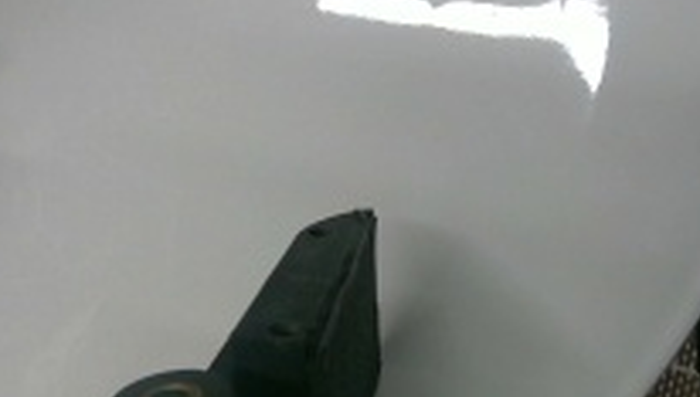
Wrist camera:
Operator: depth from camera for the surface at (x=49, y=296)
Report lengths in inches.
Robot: approx. 4.9 in
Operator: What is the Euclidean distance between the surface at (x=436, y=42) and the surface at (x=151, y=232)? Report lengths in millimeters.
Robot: approx. 54 mm
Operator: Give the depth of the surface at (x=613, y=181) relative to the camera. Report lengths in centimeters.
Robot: approx. 8.4 cm
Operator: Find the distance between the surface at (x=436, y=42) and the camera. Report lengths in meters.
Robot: approx. 0.108 m
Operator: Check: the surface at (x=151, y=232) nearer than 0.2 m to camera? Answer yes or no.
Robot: yes
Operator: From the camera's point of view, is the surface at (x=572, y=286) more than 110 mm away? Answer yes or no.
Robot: no
